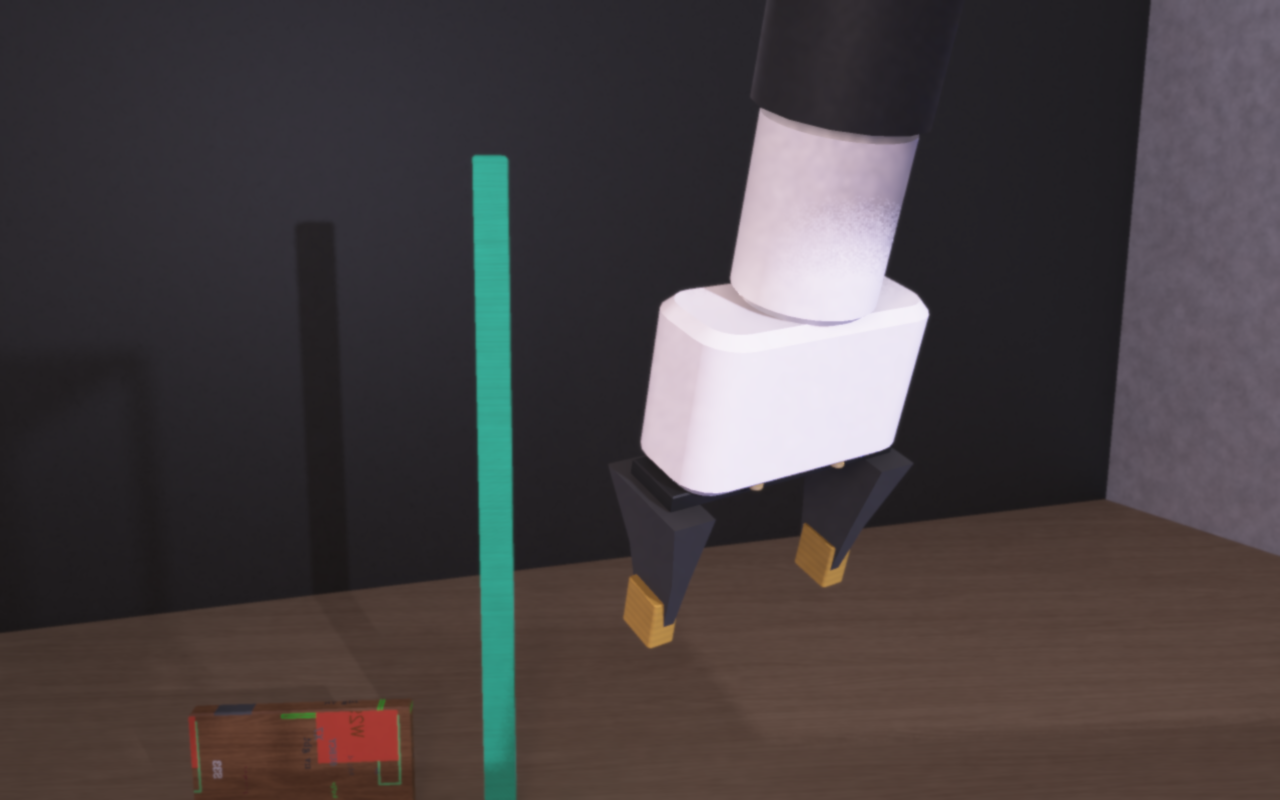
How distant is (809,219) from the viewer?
285 millimetres

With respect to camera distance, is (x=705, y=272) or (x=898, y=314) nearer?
(x=898, y=314)

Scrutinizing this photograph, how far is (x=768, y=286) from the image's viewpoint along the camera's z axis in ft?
0.980

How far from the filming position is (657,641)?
1.144 ft

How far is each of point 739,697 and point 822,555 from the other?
244.7cm

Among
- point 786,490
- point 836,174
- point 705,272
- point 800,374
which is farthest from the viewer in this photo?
point 786,490

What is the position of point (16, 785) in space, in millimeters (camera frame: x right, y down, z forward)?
(-1353, 836, 2274)

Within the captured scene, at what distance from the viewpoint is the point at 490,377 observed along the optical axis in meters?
1.868

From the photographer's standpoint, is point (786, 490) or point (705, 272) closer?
point (705, 272)

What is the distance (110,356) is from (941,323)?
295.9 centimetres

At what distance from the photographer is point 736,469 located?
12.25 inches

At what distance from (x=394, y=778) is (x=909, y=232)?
9.346 feet

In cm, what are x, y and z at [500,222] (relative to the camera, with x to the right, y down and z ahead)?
(-24.2, -30.8, 182.2)

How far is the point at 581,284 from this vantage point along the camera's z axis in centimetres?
357.2

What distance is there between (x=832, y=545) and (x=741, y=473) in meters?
0.084

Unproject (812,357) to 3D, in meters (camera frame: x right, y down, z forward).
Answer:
(0.050, -0.012, 0.305)

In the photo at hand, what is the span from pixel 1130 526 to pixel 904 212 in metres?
1.587

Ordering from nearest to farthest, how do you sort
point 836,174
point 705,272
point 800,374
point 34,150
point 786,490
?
1. point 836,174
2. point 800,374
3. point 34,150
4. point 705,272
5. point 786,490

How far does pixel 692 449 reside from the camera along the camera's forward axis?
12.07 inches

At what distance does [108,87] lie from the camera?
2.953 meters

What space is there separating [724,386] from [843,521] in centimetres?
10.4

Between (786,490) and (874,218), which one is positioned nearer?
(874,218)

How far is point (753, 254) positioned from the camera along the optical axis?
11.81 inches
